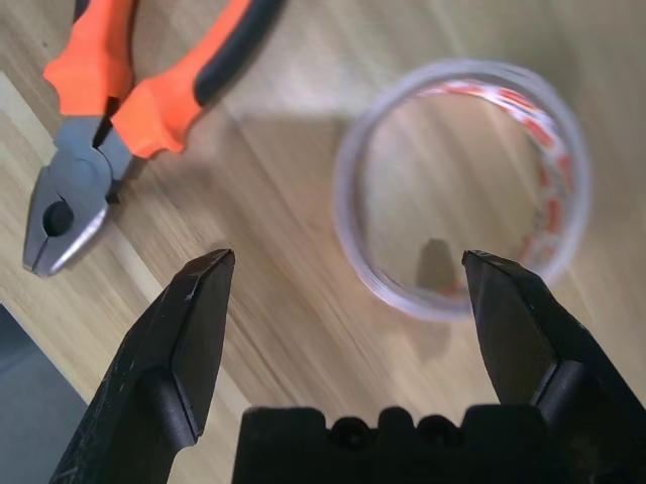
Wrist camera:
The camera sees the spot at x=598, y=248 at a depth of 15 cm.
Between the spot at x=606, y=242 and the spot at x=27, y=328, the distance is 22 cm.
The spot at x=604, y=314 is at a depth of 16 cm.
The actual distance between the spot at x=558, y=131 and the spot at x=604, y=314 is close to 8 cm.
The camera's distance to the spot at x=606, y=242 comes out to 15 cm.
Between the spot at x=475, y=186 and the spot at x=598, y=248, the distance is 6 cm.
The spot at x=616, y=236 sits 15 cm from the camera.
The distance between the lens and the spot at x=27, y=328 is 15 cm.
